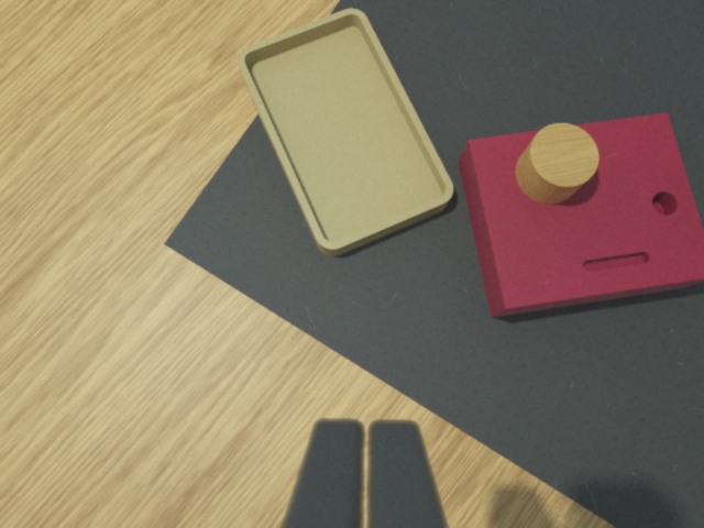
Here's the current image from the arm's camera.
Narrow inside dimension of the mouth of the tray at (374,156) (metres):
0.08
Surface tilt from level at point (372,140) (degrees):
0
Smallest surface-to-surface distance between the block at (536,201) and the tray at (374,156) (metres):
0.01
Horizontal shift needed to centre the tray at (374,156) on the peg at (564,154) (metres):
0.12
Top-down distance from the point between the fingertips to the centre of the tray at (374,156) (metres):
0.17
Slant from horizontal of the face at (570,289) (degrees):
0
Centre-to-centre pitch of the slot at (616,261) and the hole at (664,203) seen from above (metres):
0.04
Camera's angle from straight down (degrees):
13
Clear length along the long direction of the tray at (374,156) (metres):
0.13
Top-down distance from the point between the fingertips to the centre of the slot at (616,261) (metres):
0.16
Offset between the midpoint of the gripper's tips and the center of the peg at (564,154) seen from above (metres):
0.17
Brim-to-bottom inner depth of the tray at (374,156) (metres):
0.01
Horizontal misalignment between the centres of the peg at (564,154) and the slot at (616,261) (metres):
0.06
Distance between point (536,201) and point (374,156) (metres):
0.10
